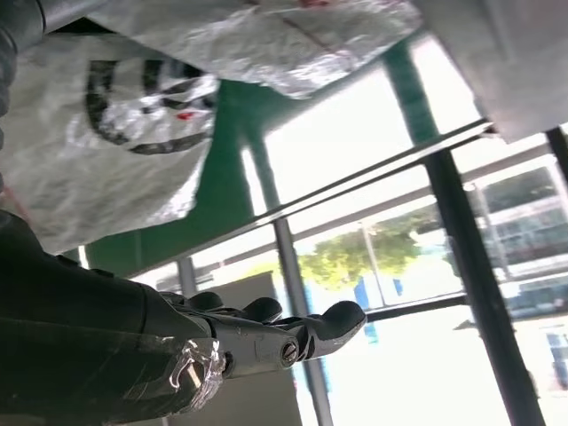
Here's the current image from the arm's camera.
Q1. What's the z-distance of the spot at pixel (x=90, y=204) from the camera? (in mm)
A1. Estimated at 425mm.

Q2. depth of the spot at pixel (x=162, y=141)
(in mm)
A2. It's roughly 395mm from the lens.

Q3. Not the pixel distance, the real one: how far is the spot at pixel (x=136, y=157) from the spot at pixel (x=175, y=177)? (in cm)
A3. Straight line: 6.2cm.

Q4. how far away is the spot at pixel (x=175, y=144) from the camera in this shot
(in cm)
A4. Somewhere near 40.8cm.

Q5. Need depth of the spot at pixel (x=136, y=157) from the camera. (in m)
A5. 0.398m or so.

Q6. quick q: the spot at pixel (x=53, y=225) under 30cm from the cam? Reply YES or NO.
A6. NO

